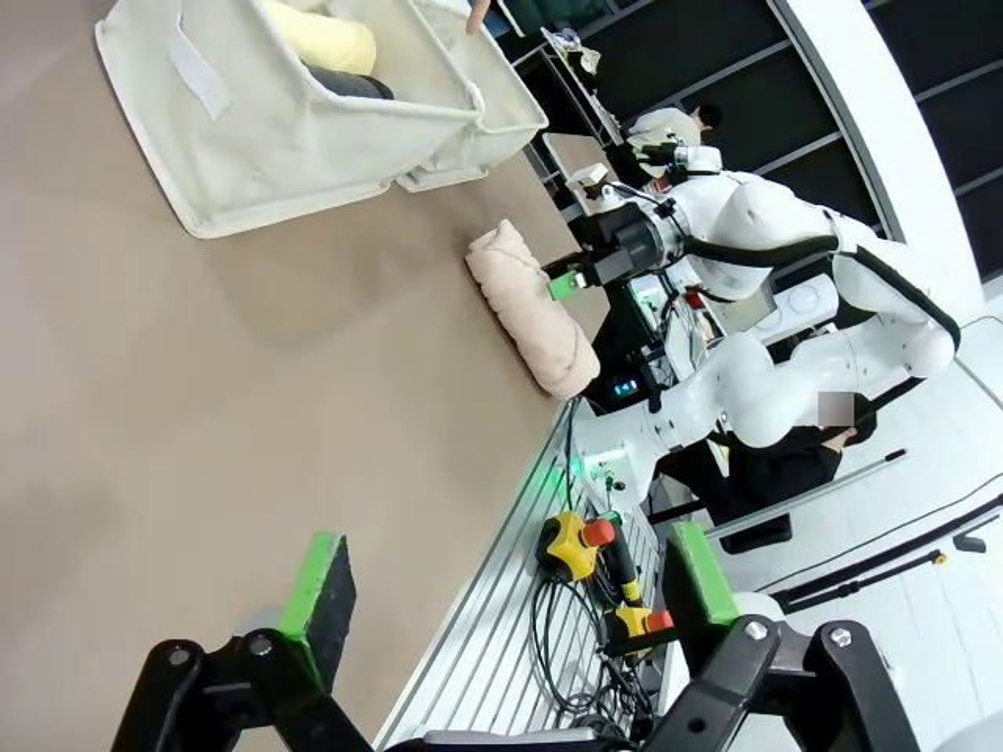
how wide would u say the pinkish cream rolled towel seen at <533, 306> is Maybe 2.6 in.
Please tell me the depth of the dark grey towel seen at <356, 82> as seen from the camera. It's about 17.3 in away.
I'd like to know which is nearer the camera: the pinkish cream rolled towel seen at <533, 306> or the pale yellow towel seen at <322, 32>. The pale yellow towel is the nearer one.
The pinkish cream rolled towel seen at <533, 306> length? around 8.4 in
